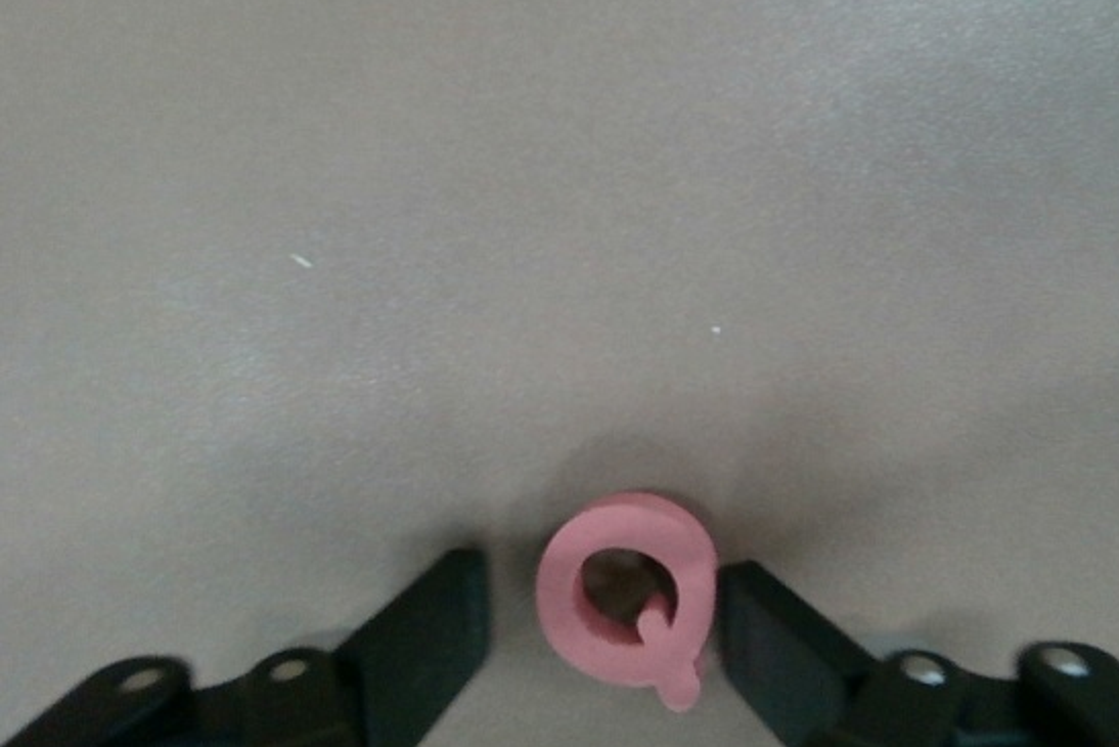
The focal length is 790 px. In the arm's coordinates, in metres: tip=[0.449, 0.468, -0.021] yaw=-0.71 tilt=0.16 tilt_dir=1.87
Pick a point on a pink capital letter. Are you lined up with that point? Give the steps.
Pink capital letter: pixel (629, 596)
Going straight down, the gripper lands at: (607, 573)
Error right in the image: about 0.007 m
Error up in the image: about 0.001 m
Image right, in the arm's axes = (cos(yaw), sin(yaw)) = (cos(-0.71), sin(-0.71)) = (0.758, -0.652)
Image up, in the arm's axes = (-sin(yaw), cos(yaw)) = (0.652, 0.758)
Move = error right * image right + error up * image up = 0.007 * (0.758, -0.652) + 0.001 * (0.652, 0.758) = (0.006, -0.004) m
Target = tip + move = (0.449, 0.468) + (0.006, -0.004) = (0.455, 0.464) m
Length of the move = sqrt(0.006^2 + (-0.004)^2) = 0.007 m
Lined up (within 0.02 m)? 0.007 < 0.02, so yes
